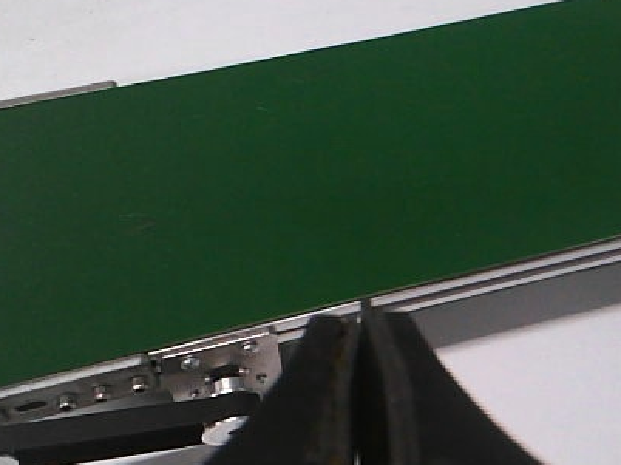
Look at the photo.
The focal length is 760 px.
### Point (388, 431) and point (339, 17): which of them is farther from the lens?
Point (339, 17)

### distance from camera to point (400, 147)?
36.4 cm

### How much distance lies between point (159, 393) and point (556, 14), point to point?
28.3 cm

